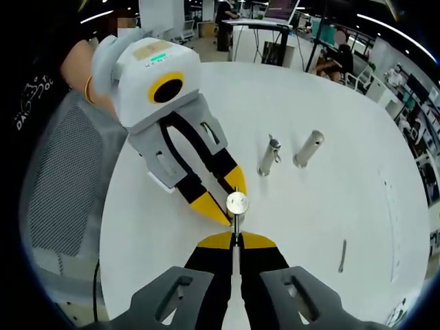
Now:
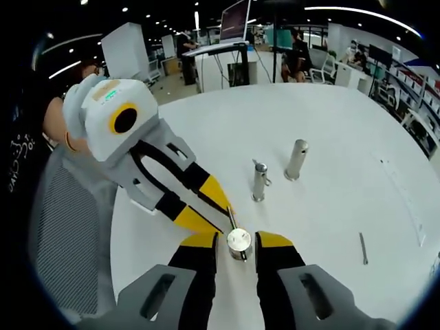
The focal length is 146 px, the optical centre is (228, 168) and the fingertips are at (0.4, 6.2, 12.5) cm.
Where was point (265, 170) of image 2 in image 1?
[278, 147]
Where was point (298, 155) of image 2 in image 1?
[311, 145]
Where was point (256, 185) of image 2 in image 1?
[265, 159]
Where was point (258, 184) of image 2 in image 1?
[267, 158]
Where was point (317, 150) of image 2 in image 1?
[330, 147]
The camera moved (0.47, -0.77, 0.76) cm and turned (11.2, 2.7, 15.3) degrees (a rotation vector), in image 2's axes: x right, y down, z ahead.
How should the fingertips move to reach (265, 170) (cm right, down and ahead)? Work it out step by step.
In image 1: (278, 147)
Lens distortion: small
Corrected for the turn = (278, 147) rotated by (-11.2, -2.7, -15.3) degrees = (266, 164)
Parallax in y = 164 − 170 = -6 px, too small to triangulate
Depth ≈ 14.9 cm
Right of the camera = (x − centre x) × depth ÷ focal length = (265 − 228) × 14.9 ÷ 146 = 3.8 cm
Down from the camera = (y − centre y) × depth ÷ focal length = (170 − 168) × 14.9 ÷ 146 = 0.2 cm
Offset = (right, down, depth) − fingertips = (3.8, 0.2, 14.9) − (0.4, 6.2, 12.5) = (3.4, -6.0, 2.4) cm
Would the fingertips close on that exact spot? no
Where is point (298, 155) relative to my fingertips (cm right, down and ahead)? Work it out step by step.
In image 1: (311, 145)
Lens distortion: too large to triangulate
Depth ≈ 17.4 cm
Right of the camera ≈ 9.0 cm
Down from the camera ≈ -1.7 cm
Offset = (right, down, depth) − fingertips = (9.0, -1.7, 17.4) − (0.4, 6.2, 12.5) = (8.6, -7.9, 4.9) cm
Would the fingertips close on that exact spot? no
